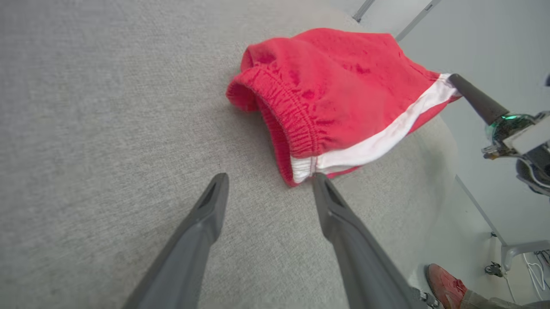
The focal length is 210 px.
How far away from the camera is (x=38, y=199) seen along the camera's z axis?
0.088 m

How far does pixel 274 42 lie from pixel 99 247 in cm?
15.2

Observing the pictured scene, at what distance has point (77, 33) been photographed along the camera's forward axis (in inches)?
5.37

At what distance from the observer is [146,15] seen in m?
0.178

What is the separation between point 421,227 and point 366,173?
4.08 inches

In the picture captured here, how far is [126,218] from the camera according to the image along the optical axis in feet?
0.334

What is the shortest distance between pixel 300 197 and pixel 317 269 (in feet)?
0.171

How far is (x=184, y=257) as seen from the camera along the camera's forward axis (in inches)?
2.59

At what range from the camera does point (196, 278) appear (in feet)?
0.220

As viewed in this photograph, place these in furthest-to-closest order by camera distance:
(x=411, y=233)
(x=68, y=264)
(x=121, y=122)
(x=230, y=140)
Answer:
(x=411, y=233)
(x=230, y=140)
(x=121, y=122)
(x=68, y=264)

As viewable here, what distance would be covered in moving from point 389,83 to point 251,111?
0.168m

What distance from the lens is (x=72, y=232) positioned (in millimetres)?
89

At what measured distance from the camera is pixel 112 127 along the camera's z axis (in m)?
0.118

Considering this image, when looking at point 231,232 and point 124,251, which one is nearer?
point 124,251

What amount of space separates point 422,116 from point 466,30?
1.058 meters

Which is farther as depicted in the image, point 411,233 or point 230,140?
point 411,233

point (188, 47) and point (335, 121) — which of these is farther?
point (188, 47)

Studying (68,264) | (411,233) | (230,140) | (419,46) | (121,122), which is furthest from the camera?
(419,46)

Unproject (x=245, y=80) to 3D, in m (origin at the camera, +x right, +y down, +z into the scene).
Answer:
(-0.018, -0.050, 0.128)

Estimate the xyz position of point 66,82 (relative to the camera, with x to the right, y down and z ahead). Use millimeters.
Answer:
(-121, -46, 117)

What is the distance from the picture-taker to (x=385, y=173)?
24.5 centimetres

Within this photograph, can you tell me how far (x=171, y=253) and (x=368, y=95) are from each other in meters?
0.186

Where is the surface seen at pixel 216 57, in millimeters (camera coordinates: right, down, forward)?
(-53, -95, 191)
